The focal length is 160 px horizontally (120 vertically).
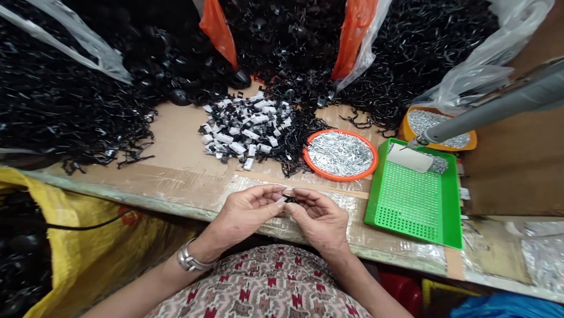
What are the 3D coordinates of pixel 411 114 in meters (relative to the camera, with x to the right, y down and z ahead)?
(0.294, -0.132, 0.393)

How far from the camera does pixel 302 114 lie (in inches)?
16.11

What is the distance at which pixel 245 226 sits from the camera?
7.85 inches

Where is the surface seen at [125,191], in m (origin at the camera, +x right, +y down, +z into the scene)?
(-0.281, 0.079, 0.282)

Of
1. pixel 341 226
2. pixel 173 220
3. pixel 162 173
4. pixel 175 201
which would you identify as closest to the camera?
pixel 341 226

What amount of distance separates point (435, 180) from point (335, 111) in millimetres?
309

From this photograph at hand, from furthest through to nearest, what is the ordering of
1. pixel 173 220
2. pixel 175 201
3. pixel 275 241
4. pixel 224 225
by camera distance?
pixel 173 220 > pixel 275 241 > pixel 175 201 > pixel 224 225

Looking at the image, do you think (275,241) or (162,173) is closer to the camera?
(162,173)

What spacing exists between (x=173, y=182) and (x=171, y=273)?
7.31 inches

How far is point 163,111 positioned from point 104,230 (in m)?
0.339

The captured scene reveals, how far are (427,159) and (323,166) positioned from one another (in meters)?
0.229

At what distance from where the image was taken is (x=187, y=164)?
32.2cm

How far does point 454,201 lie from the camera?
1.013ft

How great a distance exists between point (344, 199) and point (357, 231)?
7.6cm

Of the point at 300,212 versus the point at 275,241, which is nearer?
the point at 300,212

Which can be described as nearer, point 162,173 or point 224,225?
point 224,225

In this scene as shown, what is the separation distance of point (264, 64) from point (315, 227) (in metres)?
0.543

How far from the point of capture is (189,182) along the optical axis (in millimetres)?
305

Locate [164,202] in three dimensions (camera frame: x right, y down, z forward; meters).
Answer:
(-0.208, 0.102, 0.278)

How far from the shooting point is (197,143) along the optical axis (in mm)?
350

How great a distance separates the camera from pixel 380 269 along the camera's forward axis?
0.496 m

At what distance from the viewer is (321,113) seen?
1.436 ft

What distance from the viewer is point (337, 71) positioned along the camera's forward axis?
1.337 feet
